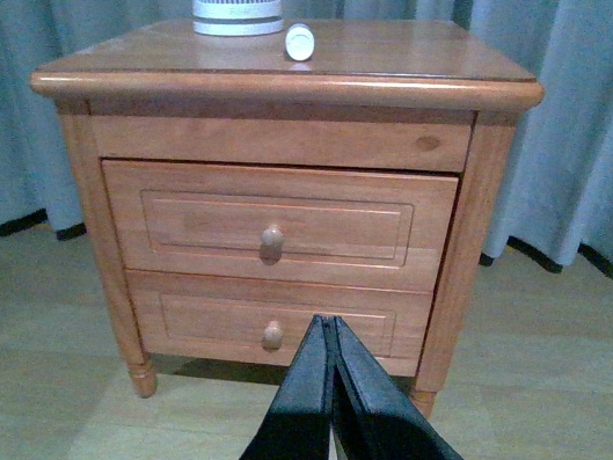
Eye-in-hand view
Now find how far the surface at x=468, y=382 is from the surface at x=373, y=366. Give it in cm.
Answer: They're about 75.1 centimetres apart.
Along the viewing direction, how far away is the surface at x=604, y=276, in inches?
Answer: 39.3 inches.
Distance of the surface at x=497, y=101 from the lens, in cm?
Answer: Depth: 41.2 centimetres.
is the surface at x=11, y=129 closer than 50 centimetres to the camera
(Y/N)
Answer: N
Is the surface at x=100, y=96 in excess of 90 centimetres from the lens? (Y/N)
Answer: N
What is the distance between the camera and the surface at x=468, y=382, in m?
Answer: Close to 0.754 metres.
